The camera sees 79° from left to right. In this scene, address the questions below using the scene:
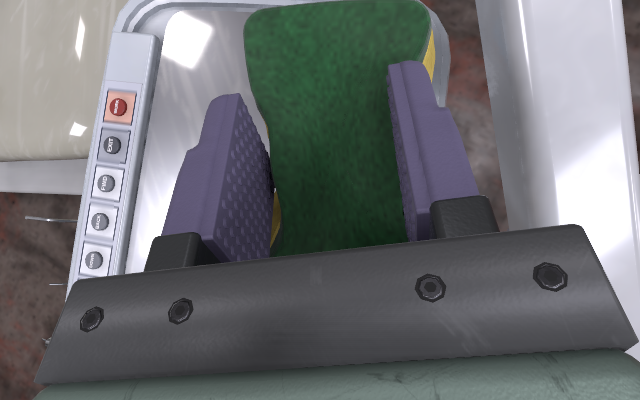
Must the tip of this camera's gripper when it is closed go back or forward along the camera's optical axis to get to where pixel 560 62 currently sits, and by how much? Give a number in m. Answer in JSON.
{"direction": "forward", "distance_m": 0.081}

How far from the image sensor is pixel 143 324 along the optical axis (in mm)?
69

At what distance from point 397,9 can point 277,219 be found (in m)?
0.078

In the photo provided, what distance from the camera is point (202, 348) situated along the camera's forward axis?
6.4 centimetres

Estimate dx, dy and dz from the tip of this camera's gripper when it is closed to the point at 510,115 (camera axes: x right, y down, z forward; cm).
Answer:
(11.4, -2.6, 10.7)

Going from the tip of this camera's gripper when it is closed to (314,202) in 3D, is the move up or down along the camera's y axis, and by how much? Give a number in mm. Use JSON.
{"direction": "down", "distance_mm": 26}

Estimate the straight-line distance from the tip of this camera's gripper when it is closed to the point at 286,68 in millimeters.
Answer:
23

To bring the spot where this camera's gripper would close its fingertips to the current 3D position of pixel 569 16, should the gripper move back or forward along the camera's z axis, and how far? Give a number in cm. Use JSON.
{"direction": "forward", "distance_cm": 7.7}

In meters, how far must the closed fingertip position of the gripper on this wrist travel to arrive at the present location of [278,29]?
0.036

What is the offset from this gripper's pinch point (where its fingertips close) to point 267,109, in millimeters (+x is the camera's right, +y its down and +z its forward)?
(-18, -5, -2)

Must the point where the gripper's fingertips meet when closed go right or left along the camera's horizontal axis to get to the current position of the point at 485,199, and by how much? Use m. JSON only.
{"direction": "right", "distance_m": 0.031}

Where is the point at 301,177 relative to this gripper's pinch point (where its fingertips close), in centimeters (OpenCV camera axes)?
(-0.7, 1.7, -0.3)

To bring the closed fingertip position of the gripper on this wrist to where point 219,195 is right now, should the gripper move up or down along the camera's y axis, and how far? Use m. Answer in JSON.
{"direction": "down", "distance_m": 0.024}

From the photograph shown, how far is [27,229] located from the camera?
121.6 cm

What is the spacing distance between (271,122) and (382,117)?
0.116 ft

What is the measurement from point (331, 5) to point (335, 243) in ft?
0.255

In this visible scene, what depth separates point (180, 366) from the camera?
0.206 feet

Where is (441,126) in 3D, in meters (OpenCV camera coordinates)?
(0.028, -0.017, 0.091)

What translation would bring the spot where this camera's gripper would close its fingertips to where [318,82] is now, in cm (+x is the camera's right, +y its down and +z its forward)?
(-0.2, -1.4, -0.1)

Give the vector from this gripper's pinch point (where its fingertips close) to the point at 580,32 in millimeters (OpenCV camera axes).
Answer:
(137, -64, 78)
